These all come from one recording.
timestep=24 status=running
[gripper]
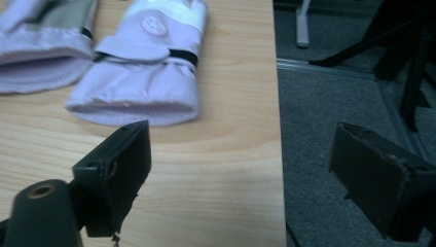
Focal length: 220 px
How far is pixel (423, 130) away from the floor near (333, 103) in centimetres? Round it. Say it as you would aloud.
forty centimetres

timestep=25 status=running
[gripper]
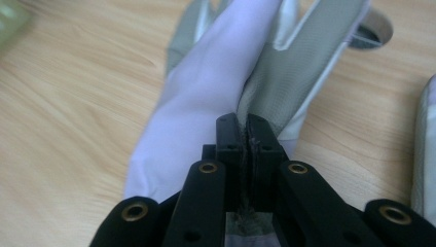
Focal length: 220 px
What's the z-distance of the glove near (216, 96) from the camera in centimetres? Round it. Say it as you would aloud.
nine centimetres

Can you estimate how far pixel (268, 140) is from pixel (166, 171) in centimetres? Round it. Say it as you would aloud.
five centimetres

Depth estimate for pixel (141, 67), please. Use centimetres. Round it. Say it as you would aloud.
nineteen centimetres

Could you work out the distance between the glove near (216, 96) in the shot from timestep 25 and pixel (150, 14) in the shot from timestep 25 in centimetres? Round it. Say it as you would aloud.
eighteen centimetres

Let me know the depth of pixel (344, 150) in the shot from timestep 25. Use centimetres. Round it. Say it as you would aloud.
fourteen centimetres

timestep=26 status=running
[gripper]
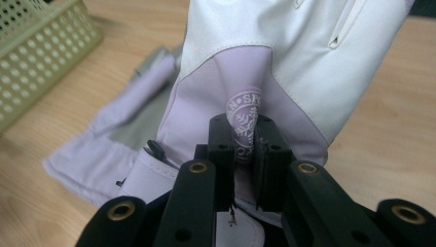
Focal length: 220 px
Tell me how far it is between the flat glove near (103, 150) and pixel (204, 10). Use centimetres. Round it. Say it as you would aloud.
twenty-one centimetres

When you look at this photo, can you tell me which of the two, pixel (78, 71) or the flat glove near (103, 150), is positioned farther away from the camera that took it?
pixel (78, 71)

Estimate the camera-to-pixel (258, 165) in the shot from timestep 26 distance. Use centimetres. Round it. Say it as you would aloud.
eight centimetres

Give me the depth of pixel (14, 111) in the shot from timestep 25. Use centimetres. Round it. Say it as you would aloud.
eighteen centimetres

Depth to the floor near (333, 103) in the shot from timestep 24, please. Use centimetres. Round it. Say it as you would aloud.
one hundred ten centimetres

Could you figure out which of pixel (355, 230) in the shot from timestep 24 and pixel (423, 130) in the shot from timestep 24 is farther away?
pixel (423, 130) in the shot from timestep 24

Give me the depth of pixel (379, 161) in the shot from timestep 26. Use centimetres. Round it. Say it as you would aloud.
twenty-three centimetres

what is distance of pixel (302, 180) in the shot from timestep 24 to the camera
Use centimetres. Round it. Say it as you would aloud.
eighty-five centimetres

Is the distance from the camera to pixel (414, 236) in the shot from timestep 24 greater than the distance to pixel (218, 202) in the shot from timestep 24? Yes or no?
no

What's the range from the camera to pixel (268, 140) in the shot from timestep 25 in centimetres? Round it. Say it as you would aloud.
eight centimetres

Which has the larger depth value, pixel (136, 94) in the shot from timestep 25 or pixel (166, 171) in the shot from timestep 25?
pixel (136, 94) in the shot from timestep 25

